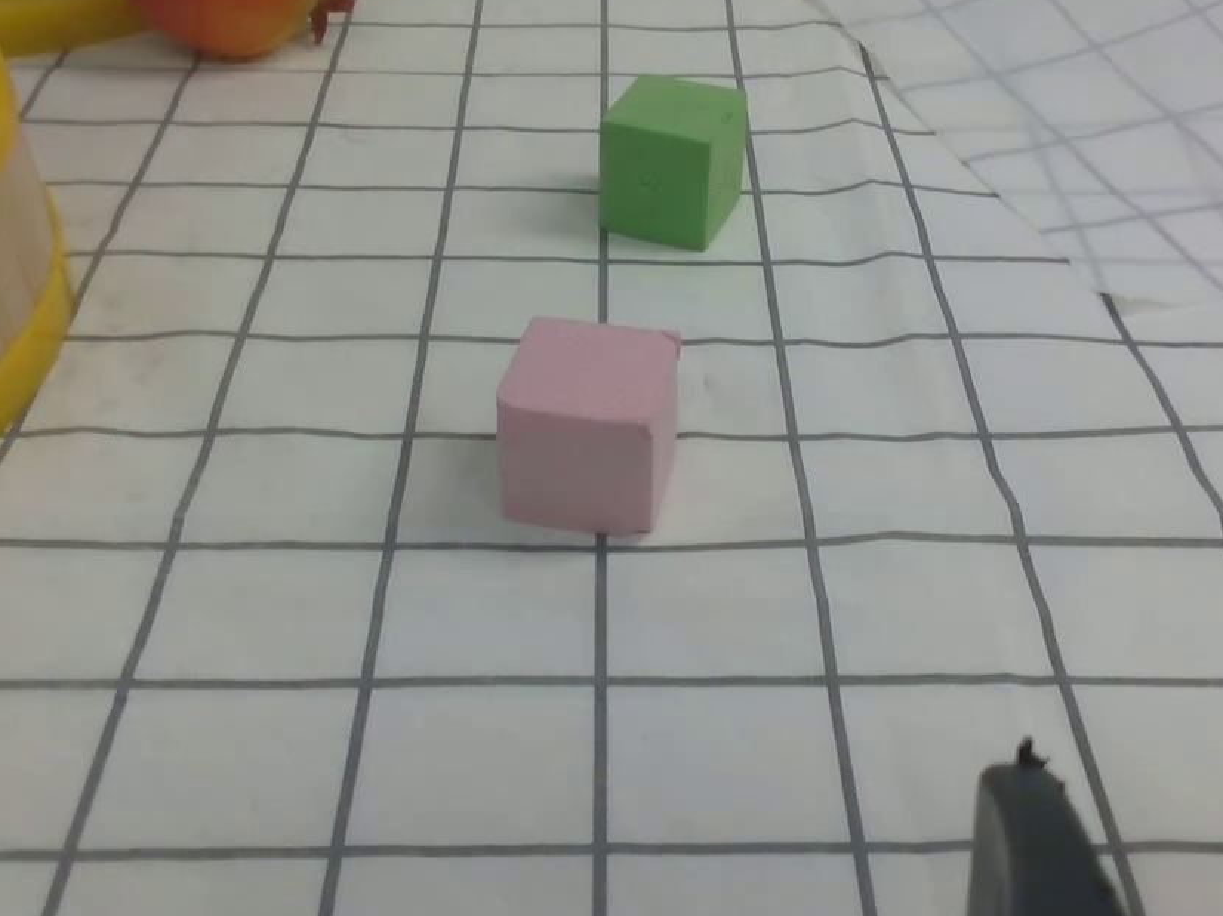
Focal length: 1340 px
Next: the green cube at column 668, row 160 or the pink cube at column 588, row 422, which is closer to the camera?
the pink cube
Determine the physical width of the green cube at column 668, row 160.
4.3 cm
